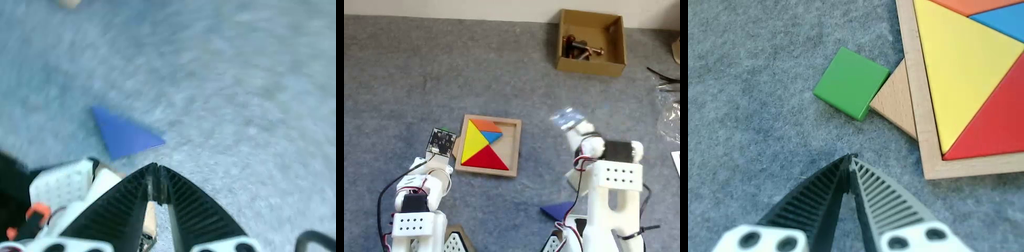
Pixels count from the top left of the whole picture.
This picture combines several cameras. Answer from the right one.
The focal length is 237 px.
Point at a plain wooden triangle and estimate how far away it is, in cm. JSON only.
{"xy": [896, 99], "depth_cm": 13.8}
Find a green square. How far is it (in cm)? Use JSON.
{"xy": [851, 83], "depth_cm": 14.5}
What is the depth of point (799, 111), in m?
0.163
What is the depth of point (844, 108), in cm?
14.4
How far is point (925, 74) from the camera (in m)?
0.135
